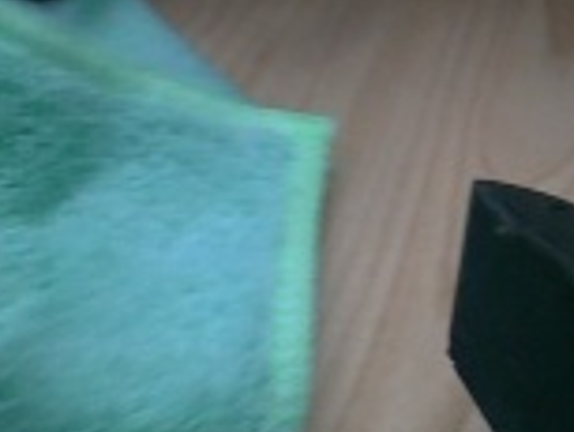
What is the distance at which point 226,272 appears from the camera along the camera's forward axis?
132 millimetres

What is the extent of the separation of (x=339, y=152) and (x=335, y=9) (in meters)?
0.039

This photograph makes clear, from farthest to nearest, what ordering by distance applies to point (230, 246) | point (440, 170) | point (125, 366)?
point (440, 170) > point (230, 246) > point (125, 366)

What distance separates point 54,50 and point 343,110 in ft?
0.208

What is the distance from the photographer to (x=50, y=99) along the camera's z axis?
140 millimetres

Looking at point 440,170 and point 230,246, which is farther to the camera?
point 440,170

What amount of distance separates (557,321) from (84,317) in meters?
0.064

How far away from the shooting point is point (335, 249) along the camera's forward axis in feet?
0.526

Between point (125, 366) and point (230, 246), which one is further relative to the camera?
point (230, 246)

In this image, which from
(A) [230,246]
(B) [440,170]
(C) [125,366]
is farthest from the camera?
(B) [440,170]

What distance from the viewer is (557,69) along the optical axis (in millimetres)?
194

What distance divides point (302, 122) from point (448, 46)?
0.151 ft

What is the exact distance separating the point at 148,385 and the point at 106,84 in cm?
5.7

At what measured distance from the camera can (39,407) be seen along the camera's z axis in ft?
0.335

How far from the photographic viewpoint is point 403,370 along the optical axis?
151 millimetres

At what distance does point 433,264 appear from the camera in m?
0.163

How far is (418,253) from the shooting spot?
0.536 feet

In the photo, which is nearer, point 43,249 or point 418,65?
point 43,249

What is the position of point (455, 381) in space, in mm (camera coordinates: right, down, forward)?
(30, 30, 152)

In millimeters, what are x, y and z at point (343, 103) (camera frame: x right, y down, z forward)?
(11, -24, 178)

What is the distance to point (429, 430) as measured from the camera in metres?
0.146

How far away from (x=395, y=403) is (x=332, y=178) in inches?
1.85

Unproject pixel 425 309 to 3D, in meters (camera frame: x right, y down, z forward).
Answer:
(0.025, 0.018, 0.158)
